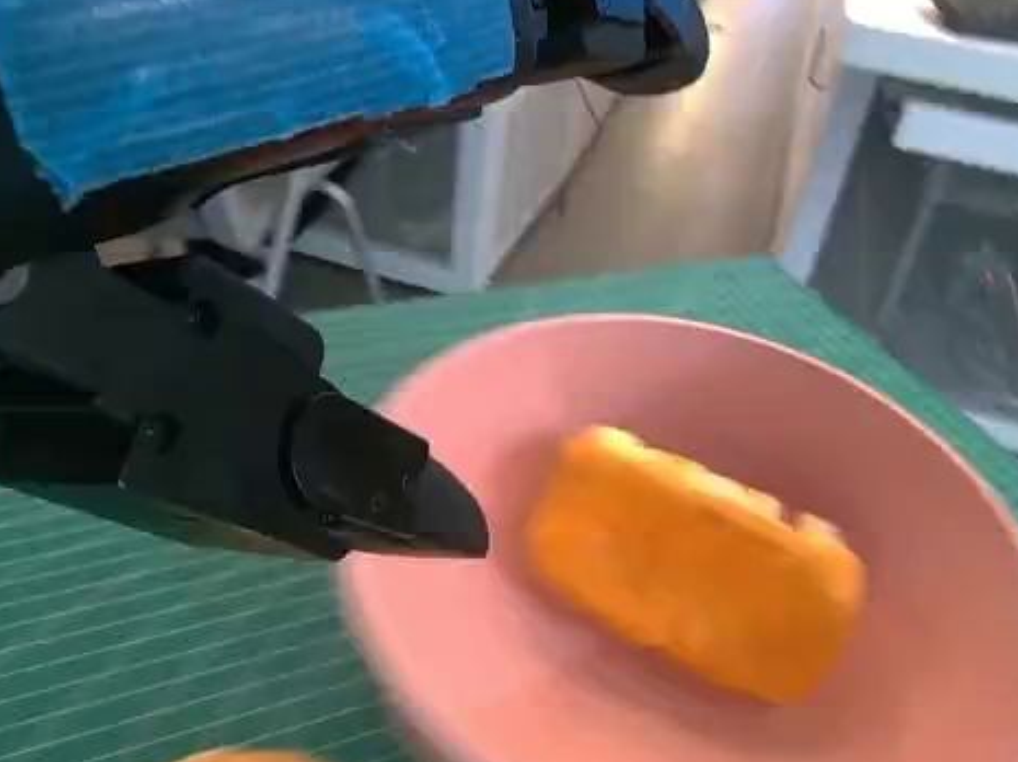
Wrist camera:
the bread roll at pixel (686, 561) width, estimated	58 mm
real length of the bread roll at pixel (686, 561)	99 mm
